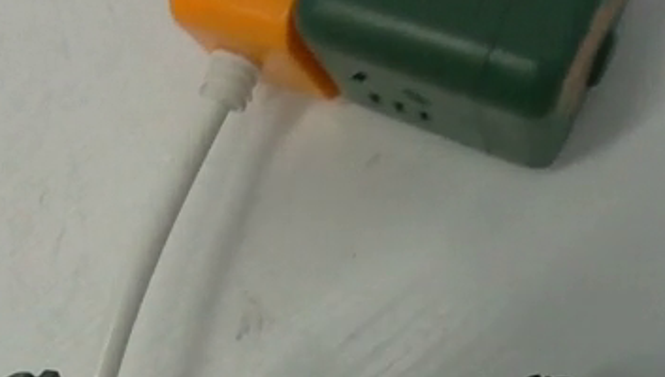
**Question:** Distance of the surface at (402, 300) from the lens?
**Answer:** around 21.0 centimetres

**Question:** Guess how far the surface at (394, 281) is from the lens.
**Answer:** around 21.2 centimetres

**Question:** the depth at the surface at (641, 29)?
**Answer:** around 21.0 centimetres

**Question:** The surface at (176, 127) or the surface at (524, 121): which one is farther away from the camera?
**Answer:** the surface at (176, 127)

**Question:** I want to know how far the surface at (260, 249) is from the camera.
**Answer:** around 22.3 centimetres

